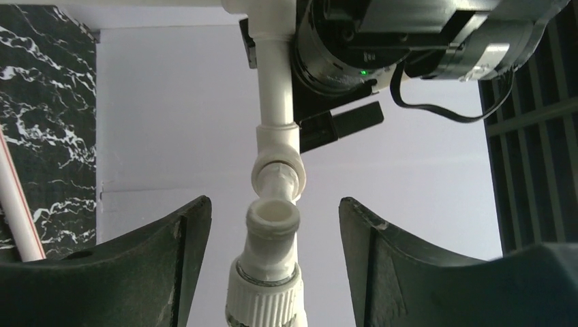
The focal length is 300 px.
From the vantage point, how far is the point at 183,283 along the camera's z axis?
0.106 metres

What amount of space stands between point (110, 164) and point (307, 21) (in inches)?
26.35

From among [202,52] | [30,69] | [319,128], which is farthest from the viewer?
[202,52]

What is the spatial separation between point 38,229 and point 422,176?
0.790 m

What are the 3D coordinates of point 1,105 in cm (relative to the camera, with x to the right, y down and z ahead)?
(-41.0, -8.7, 41.7)

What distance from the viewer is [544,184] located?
5.374 ft

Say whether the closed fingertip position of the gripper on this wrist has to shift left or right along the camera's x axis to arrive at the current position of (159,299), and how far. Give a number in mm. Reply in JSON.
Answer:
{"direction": "left", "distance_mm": 31}

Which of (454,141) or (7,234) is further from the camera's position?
(454,141)

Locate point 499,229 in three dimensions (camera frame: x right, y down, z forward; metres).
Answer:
(0.538, 0.160, 0.748)

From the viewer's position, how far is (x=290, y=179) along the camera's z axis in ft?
0.629

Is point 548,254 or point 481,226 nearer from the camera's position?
point 548,254

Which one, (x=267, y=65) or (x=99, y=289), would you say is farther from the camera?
(x=267, y=65)

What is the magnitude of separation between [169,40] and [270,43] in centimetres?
62.8

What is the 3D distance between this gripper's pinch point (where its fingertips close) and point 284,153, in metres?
0.063

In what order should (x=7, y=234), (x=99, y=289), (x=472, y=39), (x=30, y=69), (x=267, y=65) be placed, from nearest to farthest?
1. (x=99, y=289)
2. (x=472, y=39)
3. (x=267, y=65)
4. (x=7, y=234)
5. (x=30, y=69)

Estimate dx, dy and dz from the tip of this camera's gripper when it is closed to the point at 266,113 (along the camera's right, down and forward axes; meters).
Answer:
(-0.009, -0.057, 0.072)

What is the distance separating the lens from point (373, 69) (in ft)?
0.476

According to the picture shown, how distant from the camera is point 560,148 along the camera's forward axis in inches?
61.87

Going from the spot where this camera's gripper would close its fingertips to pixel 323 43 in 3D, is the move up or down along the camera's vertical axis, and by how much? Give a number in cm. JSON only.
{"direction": "up", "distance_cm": 7.6}

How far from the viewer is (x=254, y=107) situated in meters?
0.721

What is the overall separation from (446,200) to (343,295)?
34.8 cm

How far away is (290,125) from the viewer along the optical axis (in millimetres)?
225

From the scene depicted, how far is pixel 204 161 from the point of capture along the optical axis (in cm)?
69.4

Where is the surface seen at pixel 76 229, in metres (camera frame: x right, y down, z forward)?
(-0.411, 0.121, 0.565)

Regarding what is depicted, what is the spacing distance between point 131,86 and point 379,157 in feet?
2.046

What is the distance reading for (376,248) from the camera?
8.7 cm

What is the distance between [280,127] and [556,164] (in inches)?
78.52
